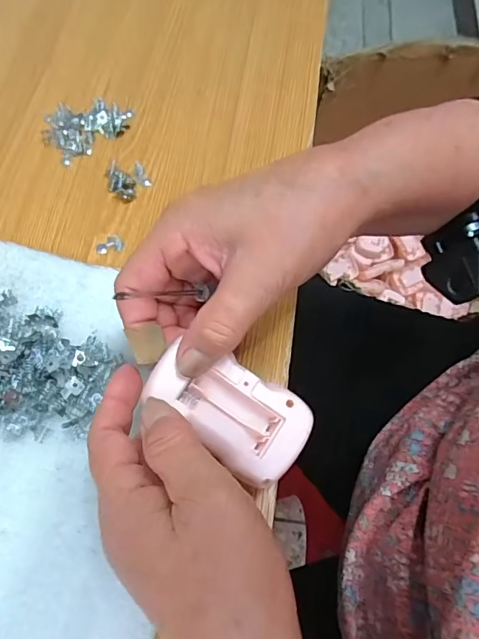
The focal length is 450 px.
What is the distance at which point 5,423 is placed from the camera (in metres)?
0.24

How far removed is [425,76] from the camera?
3.217ft

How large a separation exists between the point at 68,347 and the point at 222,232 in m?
0.13

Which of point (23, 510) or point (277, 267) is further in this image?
point (23, 510)

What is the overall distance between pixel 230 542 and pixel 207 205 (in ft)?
0.48

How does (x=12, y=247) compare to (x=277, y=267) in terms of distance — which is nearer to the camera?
(x=277, y=267)

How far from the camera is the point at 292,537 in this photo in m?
0.93

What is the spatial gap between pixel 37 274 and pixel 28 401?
0.10 m

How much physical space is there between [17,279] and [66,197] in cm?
8.7

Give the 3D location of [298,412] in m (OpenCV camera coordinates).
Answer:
(0.028, 0.050, 0.233)

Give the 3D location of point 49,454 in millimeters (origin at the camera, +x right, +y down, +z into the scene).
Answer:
(-115, 81, 243)

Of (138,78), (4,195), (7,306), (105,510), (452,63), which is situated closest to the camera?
(105,510)

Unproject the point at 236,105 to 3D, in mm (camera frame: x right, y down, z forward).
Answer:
(-9, -180, 416)

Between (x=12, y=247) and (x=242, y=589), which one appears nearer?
(x=242, y=589)

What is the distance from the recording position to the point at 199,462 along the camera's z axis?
169mm

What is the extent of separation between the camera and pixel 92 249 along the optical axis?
333 mm

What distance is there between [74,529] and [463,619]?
200 millimetres

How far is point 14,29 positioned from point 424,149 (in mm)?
443

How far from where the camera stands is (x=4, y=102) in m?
0.41

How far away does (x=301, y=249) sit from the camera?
20.8 centimetres

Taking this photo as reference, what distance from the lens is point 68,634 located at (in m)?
0.20

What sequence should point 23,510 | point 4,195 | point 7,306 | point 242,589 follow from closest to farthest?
point 242,589, point 23,510, point 7,306, point 4,195

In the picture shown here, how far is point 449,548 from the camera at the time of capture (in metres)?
0.26
